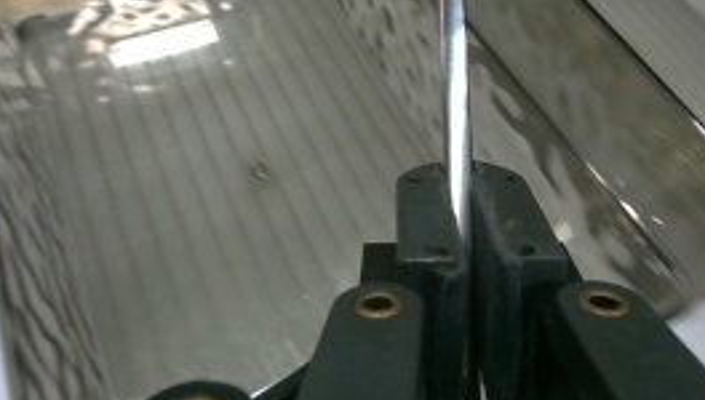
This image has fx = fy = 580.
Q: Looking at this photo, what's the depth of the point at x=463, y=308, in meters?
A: 0.078 m
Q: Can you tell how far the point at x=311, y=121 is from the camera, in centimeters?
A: 26.2 cm
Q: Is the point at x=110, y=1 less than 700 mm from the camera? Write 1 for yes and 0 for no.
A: 1
